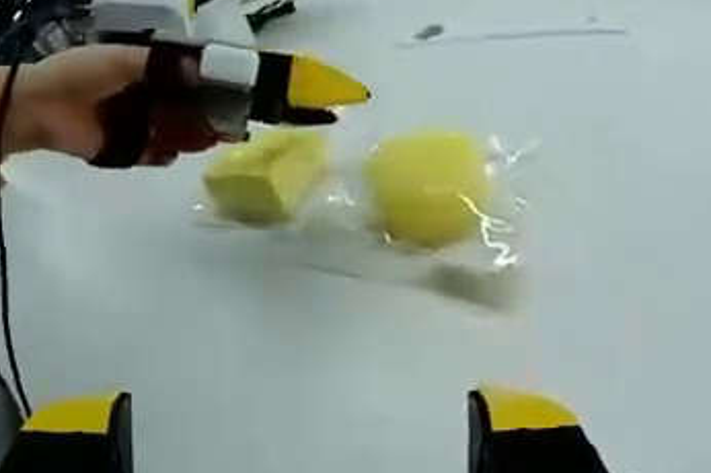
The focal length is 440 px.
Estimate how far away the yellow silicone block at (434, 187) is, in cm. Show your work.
Actual size ≈ 6.9 cm
Edge pixels: (375, 201), (486, 176)
Size in pixels = √((486 − 375)² + (201 − 176)²) = 114 px
Distance = focal length × actual size / size in pixels = 440 × 6.9 / 114 = 26.6 cm
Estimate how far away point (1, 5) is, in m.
4.45
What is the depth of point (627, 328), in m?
0.16
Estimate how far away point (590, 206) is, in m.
0.22
